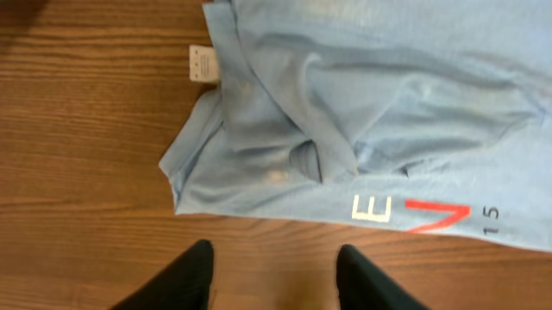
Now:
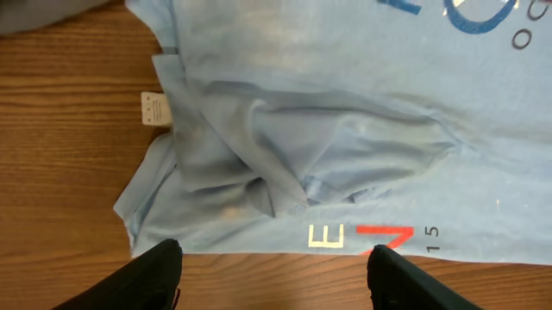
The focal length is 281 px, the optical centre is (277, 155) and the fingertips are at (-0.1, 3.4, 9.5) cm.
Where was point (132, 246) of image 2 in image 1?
[175, 204]
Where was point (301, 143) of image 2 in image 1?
[357, 105]
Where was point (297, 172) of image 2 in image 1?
[349, 136]
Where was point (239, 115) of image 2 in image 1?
[292, 72]
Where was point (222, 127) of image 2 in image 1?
[273, 84]
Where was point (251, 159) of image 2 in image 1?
[301, 120]
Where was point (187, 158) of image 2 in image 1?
[234, 116]
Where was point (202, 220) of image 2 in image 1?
[245, 181]
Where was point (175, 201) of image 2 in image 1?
[219, 160]
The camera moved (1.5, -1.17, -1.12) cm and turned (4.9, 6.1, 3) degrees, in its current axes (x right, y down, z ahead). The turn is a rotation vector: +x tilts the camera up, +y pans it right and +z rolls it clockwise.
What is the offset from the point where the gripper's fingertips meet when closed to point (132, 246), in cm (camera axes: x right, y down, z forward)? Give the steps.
Match in image 1: (175, 204)
Lens distortion: small
With the camera's turn undone = (175, 204) rotated by (-4.9, -6.1, -3) degrees = (141, 239)
Shift in x = 141 - 132 = 9 px, too small to triangulate
Depth ≈ 25.5 cm
Right of the camera ≈ -13.3 cm
Down from the camera ≈ 8.4 cm
From the fingertips = (right, down, depth) - fingertips = (-13.3, 8.4, 25.5) - (-0.1, 3.4, 9.5) = (-13.2, 5.0, 16.0) cm
Between the fingers? no
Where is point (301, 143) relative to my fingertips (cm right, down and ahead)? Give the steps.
Match in image 1: (357, 105)
Lens distortion: small
With the camera's turn undone = (357, 105) rotated by (-4.9, -6.1, -3) degrees = (323, 127)
Shift in x = 323 - 301 = 22 px
Pixels from centre = 323 - 277 = 46 px
Depth = (focal length · move right - pixels from centre · move ahead) / shift = (281 · 1.5 - 46 · (-1.12)) / 22 = (421.5 - (-51.52)) / 22 = 473.02 / 22 = 21.5 cm
Right of the camera = (x - centre x) · depth / focal length = (301 - 277) · 21.5 / 281 = 1.8 cm
Down from the camera = (y - centre y) · depth / focal length = (143 - 155) · 21.5 / 281 = -0.9 cm
From the fingertips = (right, down, depth) - fingertips = (1.8, -0.9, 21.5) - (-0.1, 3.4, 9.5) = (1.9, -4.3, 12.0) cm
Between the fingers? no
